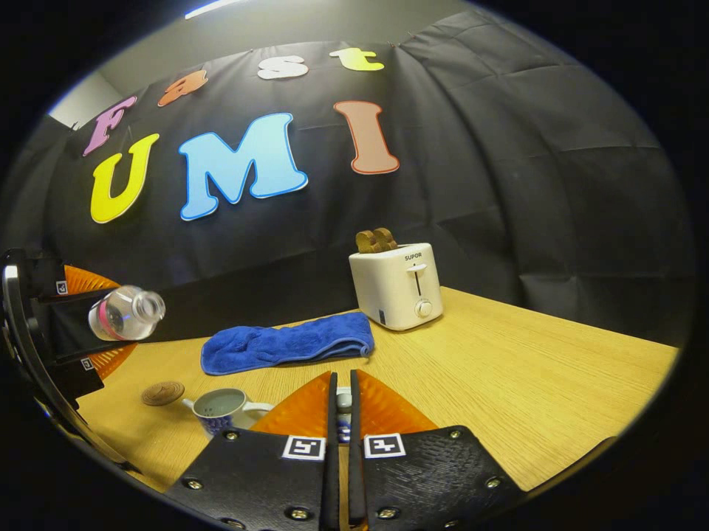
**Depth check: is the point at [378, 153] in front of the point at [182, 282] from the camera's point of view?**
Nope

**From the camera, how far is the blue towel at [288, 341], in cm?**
40.8 centimeters

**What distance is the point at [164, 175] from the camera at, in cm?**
50.1 centimeters

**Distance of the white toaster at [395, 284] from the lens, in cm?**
40.9 centimeters

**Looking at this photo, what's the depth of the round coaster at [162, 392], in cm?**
24.1 centimeters

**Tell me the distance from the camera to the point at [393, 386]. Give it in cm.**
24.8 centimeters

